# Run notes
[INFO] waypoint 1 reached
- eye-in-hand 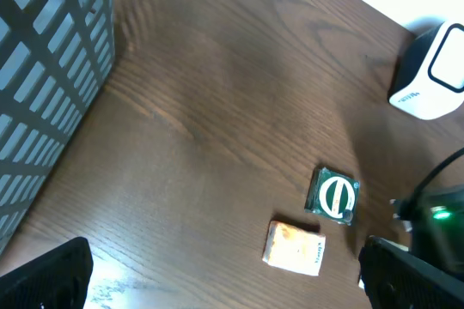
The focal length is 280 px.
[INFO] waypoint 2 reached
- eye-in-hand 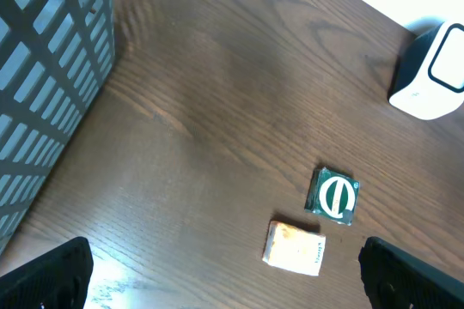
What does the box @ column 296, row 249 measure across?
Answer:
7.3 cm.
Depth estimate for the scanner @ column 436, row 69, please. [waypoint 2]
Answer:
39.7 cm.
